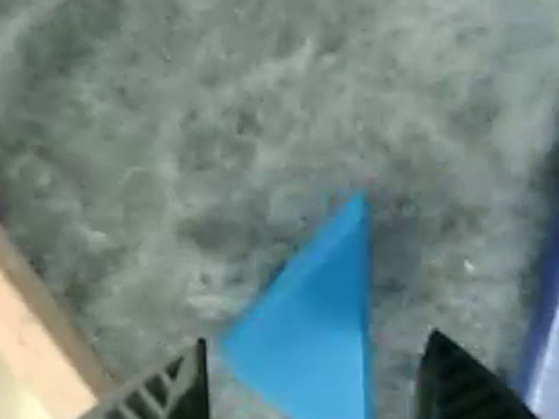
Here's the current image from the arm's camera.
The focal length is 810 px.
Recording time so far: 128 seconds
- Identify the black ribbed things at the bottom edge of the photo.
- They are the fingers of the gripper.
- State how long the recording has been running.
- The recording has been running for 128 seconds.
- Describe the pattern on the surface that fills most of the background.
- It has a mottled, cloudy pattern in lighter and darker grey.
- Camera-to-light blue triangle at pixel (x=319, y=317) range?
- 123 millimeters
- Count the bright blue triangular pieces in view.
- There is one bright blue triangular piece.
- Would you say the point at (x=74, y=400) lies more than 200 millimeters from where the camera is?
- nope
